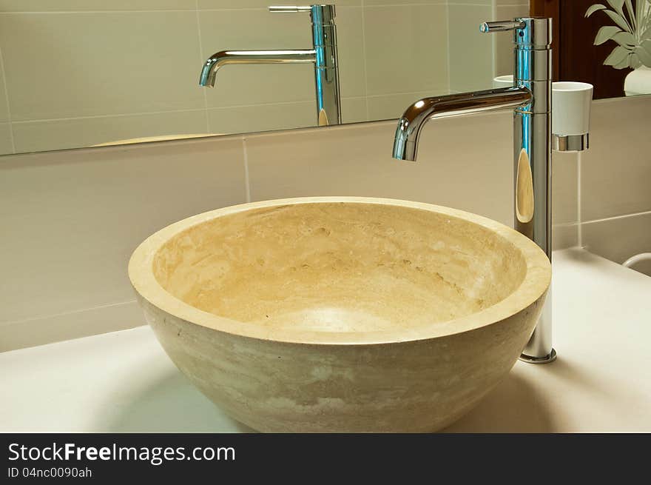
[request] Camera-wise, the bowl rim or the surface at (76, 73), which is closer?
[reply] the bowl rim
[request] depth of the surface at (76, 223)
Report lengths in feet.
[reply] 4.5 ft
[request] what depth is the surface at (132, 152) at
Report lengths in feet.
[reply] 4.5 ft
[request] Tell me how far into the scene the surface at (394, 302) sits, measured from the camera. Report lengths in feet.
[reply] 4.3 ft
